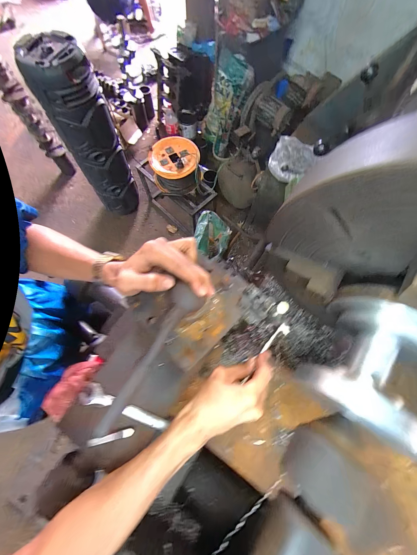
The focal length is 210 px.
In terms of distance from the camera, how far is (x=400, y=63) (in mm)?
596

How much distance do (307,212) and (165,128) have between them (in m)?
1.83

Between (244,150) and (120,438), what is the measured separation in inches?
55.04

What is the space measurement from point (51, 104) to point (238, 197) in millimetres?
1029

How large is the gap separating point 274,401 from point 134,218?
1.52m

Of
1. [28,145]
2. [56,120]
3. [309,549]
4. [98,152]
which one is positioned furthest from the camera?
[28,145]

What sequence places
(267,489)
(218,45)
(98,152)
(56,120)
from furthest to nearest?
(218,45) > (98,152) > (56,120) > (267,489)

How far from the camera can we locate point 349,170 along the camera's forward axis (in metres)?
0.26

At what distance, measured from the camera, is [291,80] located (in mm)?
1042

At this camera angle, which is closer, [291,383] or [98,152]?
[291,383]

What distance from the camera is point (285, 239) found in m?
0.41

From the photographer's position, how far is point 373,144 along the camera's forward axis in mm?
263

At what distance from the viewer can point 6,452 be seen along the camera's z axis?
42.30 inches

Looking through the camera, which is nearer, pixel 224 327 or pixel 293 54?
pixel 224 327

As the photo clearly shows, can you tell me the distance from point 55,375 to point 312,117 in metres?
1.22

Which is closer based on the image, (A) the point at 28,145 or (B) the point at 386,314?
(B) the point at 386,314

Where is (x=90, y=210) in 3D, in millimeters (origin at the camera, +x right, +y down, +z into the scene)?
(-893, -508, 1624)

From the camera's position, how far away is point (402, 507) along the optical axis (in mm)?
387

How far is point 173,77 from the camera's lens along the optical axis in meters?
1.51

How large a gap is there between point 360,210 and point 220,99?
1.54 m

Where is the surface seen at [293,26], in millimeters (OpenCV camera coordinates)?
(498, -1472, 1254)

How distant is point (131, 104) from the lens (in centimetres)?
169.7

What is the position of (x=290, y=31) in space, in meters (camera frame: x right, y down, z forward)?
(0.492, -1.478, 1.285)
